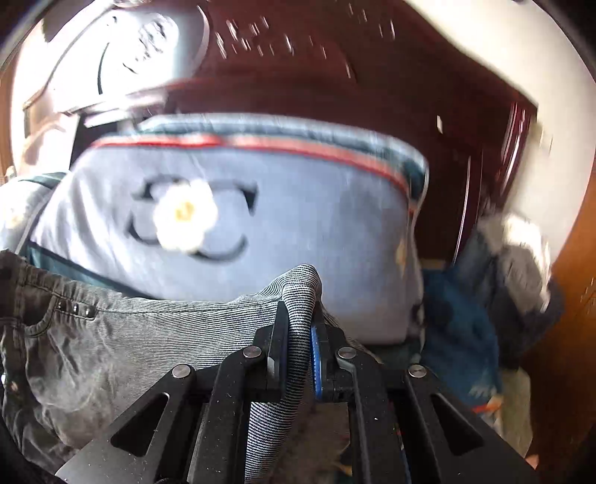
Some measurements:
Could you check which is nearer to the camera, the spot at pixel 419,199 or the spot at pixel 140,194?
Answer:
spot at pixel 140,194
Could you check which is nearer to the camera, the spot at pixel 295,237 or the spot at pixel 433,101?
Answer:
spot at pixel 295,237
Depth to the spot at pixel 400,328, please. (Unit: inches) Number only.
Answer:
9.1
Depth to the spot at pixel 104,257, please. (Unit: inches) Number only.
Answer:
9.0
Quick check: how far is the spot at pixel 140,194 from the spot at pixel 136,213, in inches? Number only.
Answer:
1.1
